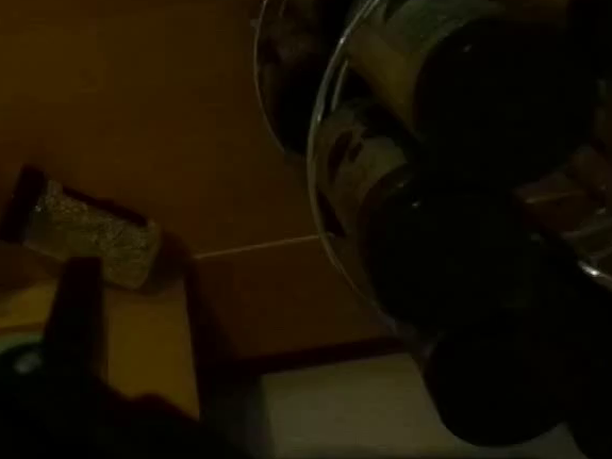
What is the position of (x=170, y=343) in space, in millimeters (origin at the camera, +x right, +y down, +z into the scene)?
(-73, 61, 417)

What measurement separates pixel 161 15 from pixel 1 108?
0.102m

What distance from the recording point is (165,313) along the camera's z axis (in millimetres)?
438

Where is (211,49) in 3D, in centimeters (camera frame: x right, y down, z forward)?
(-5.1, -9.8, 41.7)

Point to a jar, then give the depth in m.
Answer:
(92, 228), 0.423 m

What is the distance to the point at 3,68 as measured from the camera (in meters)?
0.399

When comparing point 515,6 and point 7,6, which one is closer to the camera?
point 515,6

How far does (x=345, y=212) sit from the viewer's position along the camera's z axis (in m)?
0.246

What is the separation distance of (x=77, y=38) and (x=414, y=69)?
24.6 cm

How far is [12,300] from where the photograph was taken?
0.436m

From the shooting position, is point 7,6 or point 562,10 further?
point 7,6

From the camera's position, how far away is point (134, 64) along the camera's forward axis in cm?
41.2

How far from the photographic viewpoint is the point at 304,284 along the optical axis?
19.62 inches

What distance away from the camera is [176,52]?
0.414 m

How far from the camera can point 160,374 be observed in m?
0.395

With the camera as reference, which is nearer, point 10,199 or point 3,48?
point 3,48

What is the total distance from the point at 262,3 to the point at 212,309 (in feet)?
0.636

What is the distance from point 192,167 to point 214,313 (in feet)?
0.335
